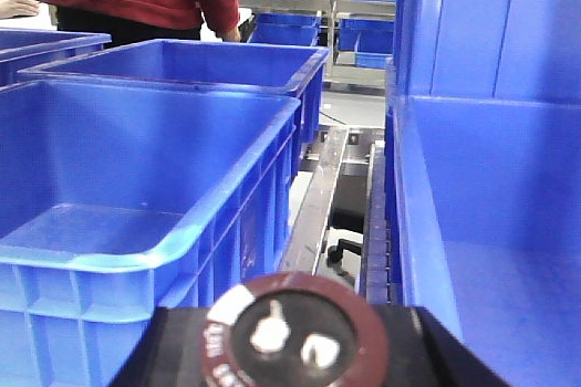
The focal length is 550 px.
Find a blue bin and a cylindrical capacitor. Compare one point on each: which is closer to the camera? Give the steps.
Blue bin: pixel (95, 205), depth: about 68.1 cm
Cylindrical capacitor: pixel (294, 351), depth: about 8.6 cm
Comparison: 8.6 < 68.1
Closer: cylindrical capacitor
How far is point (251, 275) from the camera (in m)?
0.477
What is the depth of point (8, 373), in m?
0.268
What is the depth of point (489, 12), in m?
0.536
